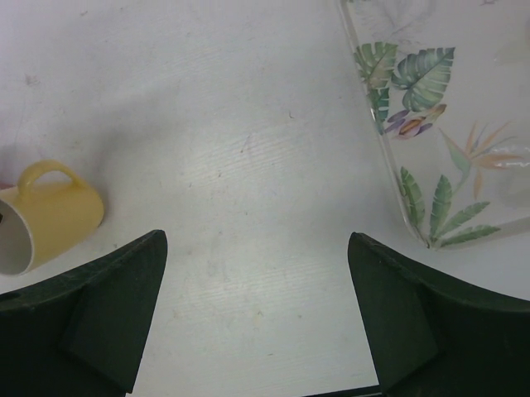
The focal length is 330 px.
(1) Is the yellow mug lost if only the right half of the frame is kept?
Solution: yes
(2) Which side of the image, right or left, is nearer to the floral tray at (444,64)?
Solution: right
